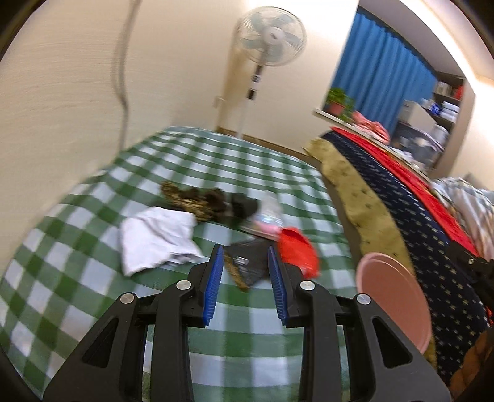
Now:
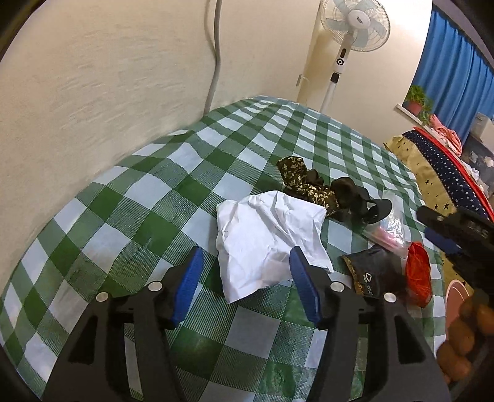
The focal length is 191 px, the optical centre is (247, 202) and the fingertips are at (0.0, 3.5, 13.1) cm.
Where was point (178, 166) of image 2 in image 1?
[97, 199]
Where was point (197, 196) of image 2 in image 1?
[110, 217]
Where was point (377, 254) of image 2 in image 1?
[252, 242]
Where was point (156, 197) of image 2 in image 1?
[85, 221]
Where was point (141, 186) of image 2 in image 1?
[76, 214]
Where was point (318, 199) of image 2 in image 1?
[192, 209]
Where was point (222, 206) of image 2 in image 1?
[123, 222]
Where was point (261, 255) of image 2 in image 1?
[143, 247]
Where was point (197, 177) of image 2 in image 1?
[110, 205]
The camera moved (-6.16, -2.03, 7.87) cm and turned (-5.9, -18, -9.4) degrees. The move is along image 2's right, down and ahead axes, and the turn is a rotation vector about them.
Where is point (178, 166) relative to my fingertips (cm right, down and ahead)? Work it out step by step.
Same point in image 1: (97, 199)
Lens distortion: too large to triangulate
Estimated depth ≈ 17.0 cm
Right of the camera ≈ -6.5 cm
Down from the camera ≈ -3.4 cm
From the fingertips = (right, down, depth) − fingertips = (-6.5, -3.4, 17.0) − (0.0, 3.5, 13.1) = (-6.5, -6.9, 3.9) cm
Between the fingers? no
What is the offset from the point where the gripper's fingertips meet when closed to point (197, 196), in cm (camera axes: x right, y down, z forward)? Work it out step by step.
Same point in image 1: (110, 217)
Lens distortion: too large to triangulate
Estimated depth ≈ 16.4 cm
Right of the camera = (x − centre x) × depth ÷ focal length = (197 − 247) × 16.4 ÷ 191 = -4.3 cm
Down from the camera = (y − centre y) × depth ÷ focal length = (196 − 202) × 16.4 ÷ 191 = -0.5 cm
From the fingertips = (right, down, depth) − fingertips = (-4.3, -0.5, 16.4) − (0.0, 3.5, 13.1) = (-4.3, -4.0, 3.3) cm
Between the fingers? no
